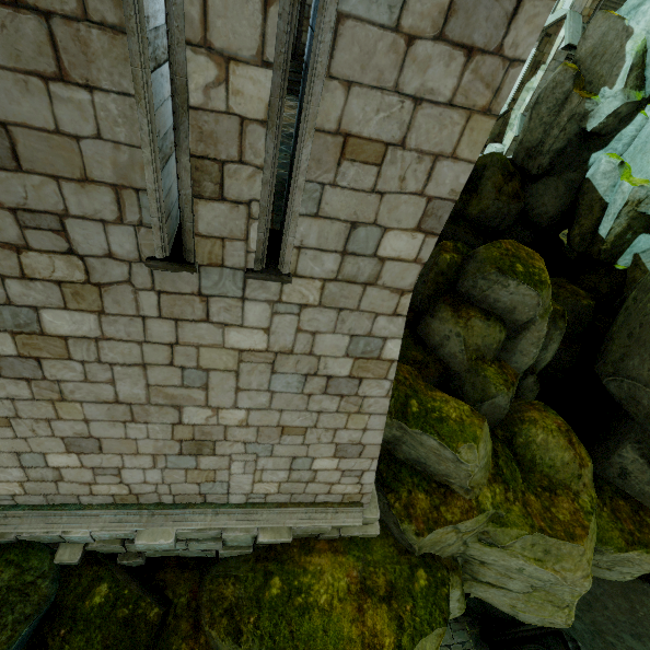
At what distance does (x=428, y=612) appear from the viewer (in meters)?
6.42

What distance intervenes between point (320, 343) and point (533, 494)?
717 cm

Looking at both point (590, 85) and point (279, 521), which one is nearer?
point (279, 521)

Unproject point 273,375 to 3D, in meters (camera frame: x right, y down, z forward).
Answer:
(-0.69, 0.67, 4.56)

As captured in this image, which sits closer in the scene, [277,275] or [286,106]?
[277,275]

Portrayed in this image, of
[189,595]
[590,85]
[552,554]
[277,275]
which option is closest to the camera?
[277,275]

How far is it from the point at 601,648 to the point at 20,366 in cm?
1710

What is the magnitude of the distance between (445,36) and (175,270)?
9.83 feet

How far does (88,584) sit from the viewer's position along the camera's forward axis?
555 cm

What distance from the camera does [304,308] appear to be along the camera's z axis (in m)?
4.02

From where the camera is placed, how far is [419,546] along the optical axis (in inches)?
274

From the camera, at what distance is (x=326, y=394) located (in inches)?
193

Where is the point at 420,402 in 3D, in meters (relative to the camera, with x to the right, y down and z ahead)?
(2.12, 1.72, 7.84)

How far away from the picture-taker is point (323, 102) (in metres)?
2.66

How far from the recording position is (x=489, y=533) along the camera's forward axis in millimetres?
7530

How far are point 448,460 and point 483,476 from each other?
108 cm

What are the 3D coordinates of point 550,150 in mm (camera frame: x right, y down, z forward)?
(8480, -6564, 13420)

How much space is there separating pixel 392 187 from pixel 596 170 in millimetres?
13739

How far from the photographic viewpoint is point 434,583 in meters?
6.75

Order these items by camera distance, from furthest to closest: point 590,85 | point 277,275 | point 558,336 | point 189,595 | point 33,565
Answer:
point 590,85
point 558,336
point 189,595
point 33,565
point 277,275

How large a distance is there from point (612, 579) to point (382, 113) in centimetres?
1297

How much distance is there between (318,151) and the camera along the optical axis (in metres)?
2.91
